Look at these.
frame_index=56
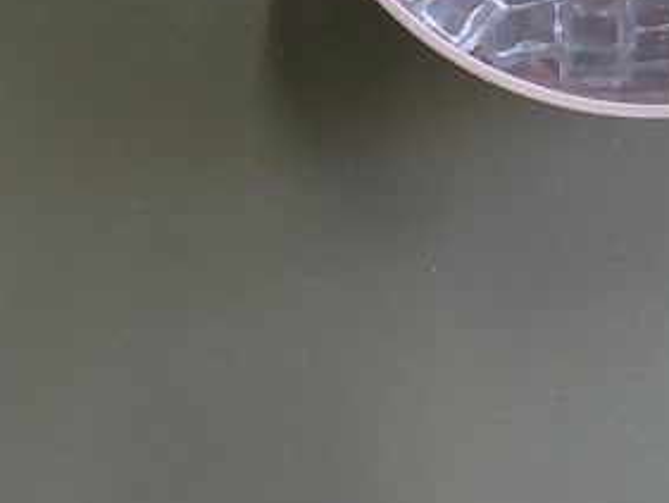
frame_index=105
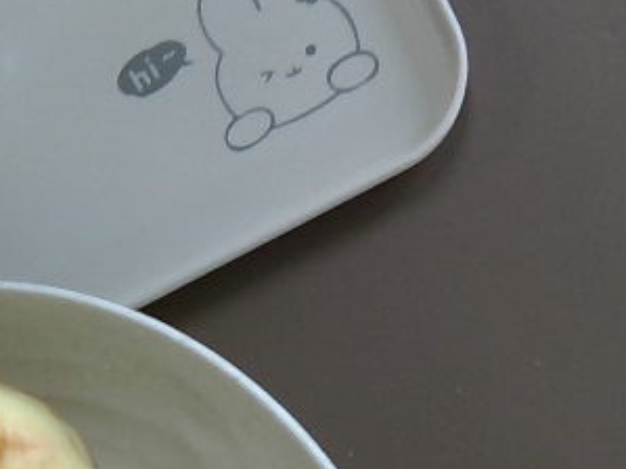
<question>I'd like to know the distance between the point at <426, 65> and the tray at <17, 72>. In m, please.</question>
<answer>0.160</answer>
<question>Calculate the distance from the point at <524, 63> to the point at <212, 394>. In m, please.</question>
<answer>0.188</answer>
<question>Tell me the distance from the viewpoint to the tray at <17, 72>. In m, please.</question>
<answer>0.386</answer>
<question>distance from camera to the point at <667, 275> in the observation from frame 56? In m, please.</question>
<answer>0.379</answer>
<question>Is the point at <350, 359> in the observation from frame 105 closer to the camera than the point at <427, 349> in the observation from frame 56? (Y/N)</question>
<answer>Y</answer>
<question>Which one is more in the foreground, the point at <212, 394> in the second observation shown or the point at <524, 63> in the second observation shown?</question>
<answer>point at <212, 394> in the second observation shown</answer>
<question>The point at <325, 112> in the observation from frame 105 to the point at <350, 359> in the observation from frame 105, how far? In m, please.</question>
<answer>0.087</answer>
